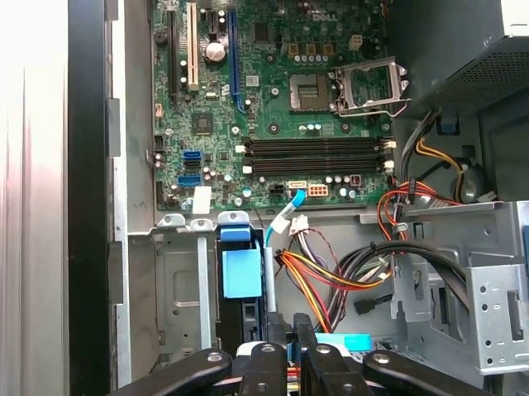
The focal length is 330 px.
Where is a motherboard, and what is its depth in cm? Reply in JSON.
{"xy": [252, 73], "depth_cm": 34.3}
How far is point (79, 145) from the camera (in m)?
0.166
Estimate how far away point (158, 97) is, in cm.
33.3
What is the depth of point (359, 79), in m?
0.350
